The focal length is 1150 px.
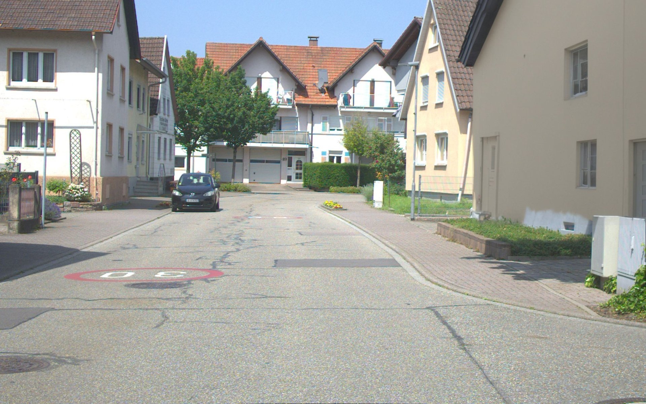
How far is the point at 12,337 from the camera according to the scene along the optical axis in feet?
35.3

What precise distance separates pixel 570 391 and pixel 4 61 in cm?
3562

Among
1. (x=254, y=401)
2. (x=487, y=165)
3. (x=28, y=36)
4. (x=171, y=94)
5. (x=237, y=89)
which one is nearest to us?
(x=254, y=401)

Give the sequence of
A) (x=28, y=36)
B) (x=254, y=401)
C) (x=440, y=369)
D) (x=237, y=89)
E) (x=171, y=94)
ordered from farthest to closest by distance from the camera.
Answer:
1. (x=237, y=89)
2. (x=171, y=94)
3. (x=28, y=36)
4. (x=440, y=369)
5. (x=254, y=401)

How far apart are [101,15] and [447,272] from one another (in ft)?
87.5

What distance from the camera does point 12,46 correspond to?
40.9 metres

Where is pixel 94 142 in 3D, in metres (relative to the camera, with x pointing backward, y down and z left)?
(-40.99, -1.96, 8.05)

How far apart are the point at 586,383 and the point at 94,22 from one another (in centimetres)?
3443

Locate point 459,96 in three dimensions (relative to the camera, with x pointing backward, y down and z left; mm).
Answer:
(-50182, -4401, -6026)

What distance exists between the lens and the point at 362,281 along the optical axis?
16443 millimetres

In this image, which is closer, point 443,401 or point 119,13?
point 443,401

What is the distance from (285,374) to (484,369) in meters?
1.60

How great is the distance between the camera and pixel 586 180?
23.8 metres

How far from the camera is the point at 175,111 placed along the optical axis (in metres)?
66.8

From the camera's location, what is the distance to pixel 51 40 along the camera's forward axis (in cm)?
4089

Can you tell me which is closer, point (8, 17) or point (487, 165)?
point (8, 17)

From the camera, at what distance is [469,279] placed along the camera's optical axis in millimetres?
16470

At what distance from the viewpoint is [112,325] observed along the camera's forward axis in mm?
11604

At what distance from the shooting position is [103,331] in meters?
11.3

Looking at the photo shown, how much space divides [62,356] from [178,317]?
272 centimetres

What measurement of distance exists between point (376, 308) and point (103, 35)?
29852 mm

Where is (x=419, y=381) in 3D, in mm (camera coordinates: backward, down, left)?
(-8553, 1351, -734)

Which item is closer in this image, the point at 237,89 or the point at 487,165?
the point at 487,165
